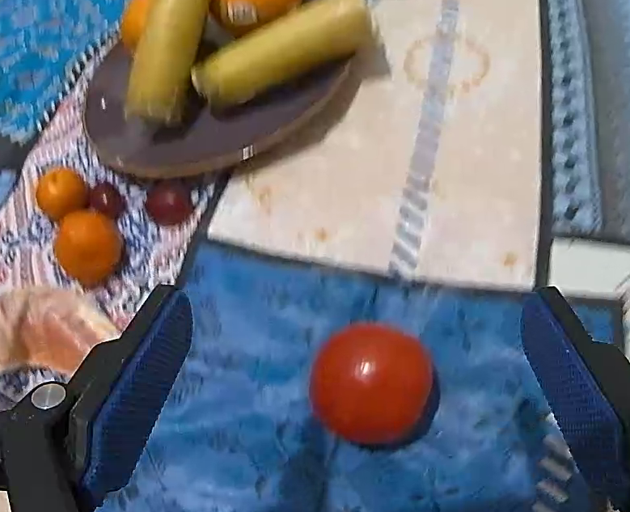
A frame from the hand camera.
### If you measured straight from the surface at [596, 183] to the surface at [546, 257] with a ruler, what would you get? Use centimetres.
5.4

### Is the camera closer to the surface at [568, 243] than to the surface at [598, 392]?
Nope.

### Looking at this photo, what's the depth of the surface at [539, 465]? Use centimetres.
18.0

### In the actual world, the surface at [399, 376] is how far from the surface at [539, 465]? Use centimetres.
7.7

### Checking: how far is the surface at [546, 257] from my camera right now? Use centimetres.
21.8

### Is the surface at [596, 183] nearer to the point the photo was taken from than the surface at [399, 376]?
Nope.

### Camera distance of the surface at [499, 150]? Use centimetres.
25.0

